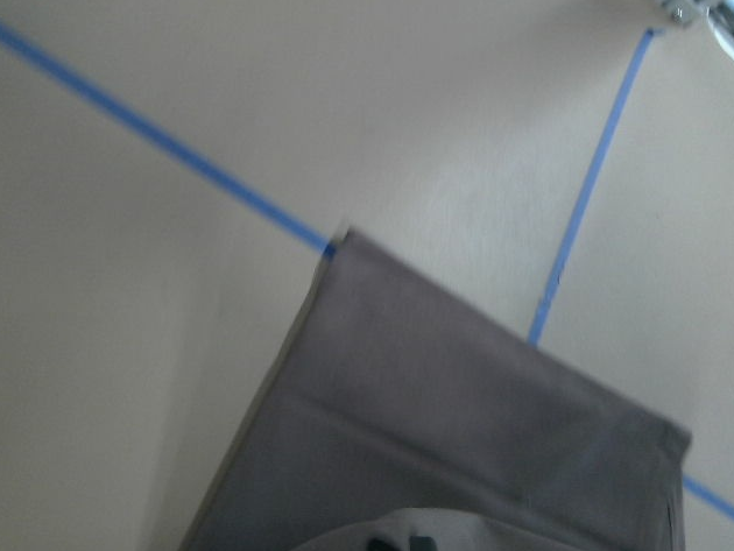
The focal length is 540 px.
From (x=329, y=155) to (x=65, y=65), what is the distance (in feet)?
0.53

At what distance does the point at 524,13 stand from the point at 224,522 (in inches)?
17.08

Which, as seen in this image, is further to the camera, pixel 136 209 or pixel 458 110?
pixel 458 110

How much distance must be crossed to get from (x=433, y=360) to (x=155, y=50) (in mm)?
260

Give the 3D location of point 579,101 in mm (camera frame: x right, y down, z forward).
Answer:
(177, -145, 452)

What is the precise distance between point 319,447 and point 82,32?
0.28m

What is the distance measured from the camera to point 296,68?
361 millimetres

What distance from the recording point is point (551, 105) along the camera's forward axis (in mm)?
440

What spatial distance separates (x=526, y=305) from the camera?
39.8 centimetres

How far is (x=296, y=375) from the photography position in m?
0.32

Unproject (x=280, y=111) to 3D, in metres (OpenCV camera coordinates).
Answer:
(-0.056, -0.107, 0.352)

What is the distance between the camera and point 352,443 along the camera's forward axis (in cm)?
32.6

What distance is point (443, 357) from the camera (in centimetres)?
36.0

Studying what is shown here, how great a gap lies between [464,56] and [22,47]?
0.960 feet

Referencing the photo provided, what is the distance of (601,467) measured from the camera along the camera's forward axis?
389 millimetres

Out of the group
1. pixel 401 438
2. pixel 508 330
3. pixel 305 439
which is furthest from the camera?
pixel 508 330

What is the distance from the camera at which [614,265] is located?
1.432ft

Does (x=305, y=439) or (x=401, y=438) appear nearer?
(x=305, y=439)

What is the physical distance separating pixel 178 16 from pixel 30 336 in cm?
20.9

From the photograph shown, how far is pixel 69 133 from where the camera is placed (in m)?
0.30

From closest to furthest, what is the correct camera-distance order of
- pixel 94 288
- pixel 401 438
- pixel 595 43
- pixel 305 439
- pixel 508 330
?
pixel 94 288 < pixel 305 439 < pixel 401 438 < pixel 508 330 < pixel 595 43

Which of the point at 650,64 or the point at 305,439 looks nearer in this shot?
the point at 305,439

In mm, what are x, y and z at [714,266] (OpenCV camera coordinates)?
(310, -8, 482)
